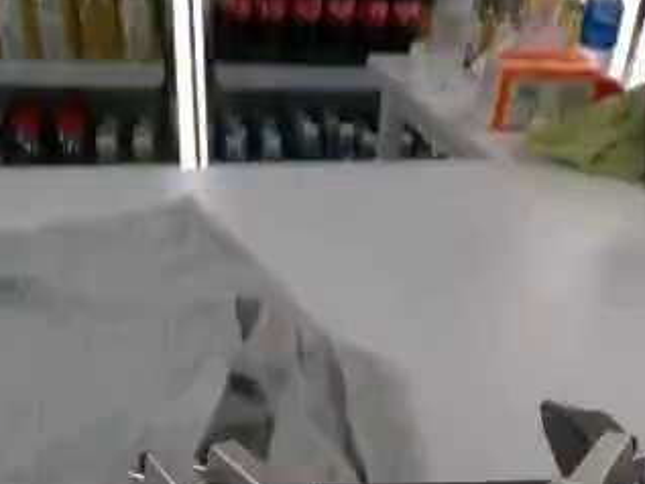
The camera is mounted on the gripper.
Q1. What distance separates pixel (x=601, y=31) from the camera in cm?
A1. 99.6 centimeters

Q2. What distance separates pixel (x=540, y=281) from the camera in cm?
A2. 51.6 centimeters

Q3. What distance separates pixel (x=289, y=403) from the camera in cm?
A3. 37.2 centimeters

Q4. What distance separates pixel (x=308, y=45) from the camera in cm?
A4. 141.5 centimeters

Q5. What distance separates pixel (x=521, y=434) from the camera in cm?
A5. 36.3 centimeters

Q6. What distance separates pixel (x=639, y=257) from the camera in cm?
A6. 56.3 centimeters

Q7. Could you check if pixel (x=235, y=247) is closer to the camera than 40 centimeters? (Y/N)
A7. N

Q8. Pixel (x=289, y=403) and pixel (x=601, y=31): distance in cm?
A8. 87.1 centimeters

